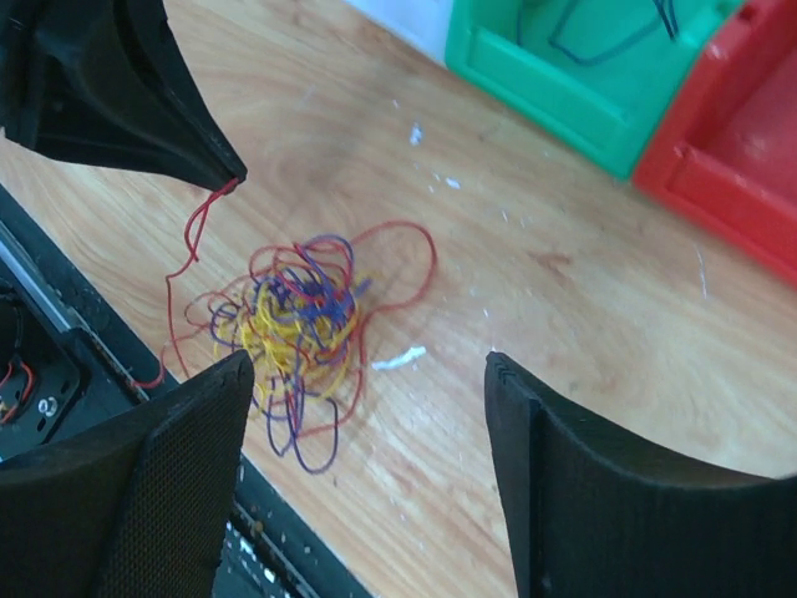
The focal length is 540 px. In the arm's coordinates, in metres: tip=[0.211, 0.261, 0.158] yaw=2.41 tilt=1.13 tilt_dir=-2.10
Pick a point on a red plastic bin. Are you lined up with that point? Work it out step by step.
Red plastic bin: at (782, 158)
Spot straight below the gripper: (491, 389)
Gap right in the picture ≈ 0.142 m
Gap up in the picture ≈ 0.102 m
Picture right, in the arm's axes = (cos(yaw), sin(yaw)) = (cos(2.41), sin(2.41)) = (-0.744, 0.668)
Picture up, in the arm's axes = (-sin(yaw), cos(yaw)) = (-0.668, -0.744)
Move = gap right × picture right + gap up × picture up = 0.142 × (-0.744, 0.668) + 0.102 × (-0.668, -0.744) = (-0.174, 0.019) m
Goal = tip + move = (0.211, 0.261) + (-0.174, 0.019) = (0.037, 0.280) m
Distance to move = √((-0.174)² + 0.019²) = 0.175 m
Lined up (within 0.02 m)? 0.175 ≥ 0.02, so no
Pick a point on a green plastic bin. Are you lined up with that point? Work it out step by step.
Green plastic bin: at (584, 61)
Spot straight below the gripper: (491, 389)
Gap right in the picture ≈ 0.061 m
Gap up in the picture ≈ 0.173 m
Picture right, in the arm's axes = (cos(yaw), sin(yaw)) = (cos(2.41), sin(2.41)) = (-0.744, 0.668)
Picture up, in the arm's axes = (-sin(yaw), cos(yaw)) = (-0.668, -0.744)
Move = gap right × picture right + gap up × picture up = 0.061 × (-0.744, 0.668) + 0.173 × (-0.668, -0.744) = (-0.161, -0.088) m
Goal = tip + move = (0.211, 0.261) + (-0.161, -0.088) = (0.050, 0.173) m
Distance to move = √((-0.161)² + (-0.088)²) = 0.183 m
Lined up (within 0.02 m)? 0.183 ≥ 0.02, so no
